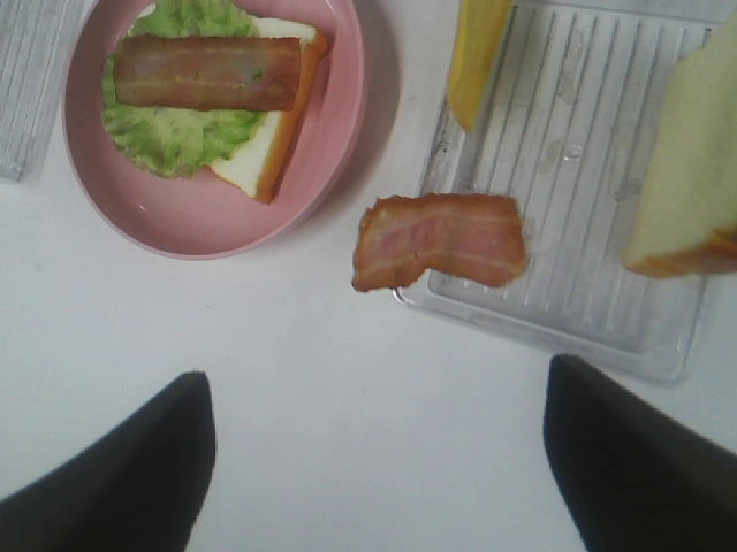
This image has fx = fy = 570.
Q1. Checking: how far is the loose bacon strip @ (438, 239) from my camera right now?
A1. That's 309 millimetres.

Q2. If you measured from the camera, how much farther would the spot at pixel (420, 300) be than the spot at pixel (694, 462)?
A2. Looks like 250 millimetres.

Q3. Find the distance between the spot at pixel (174, 495) and the camera.
A3. I'd say 99 millimetres.

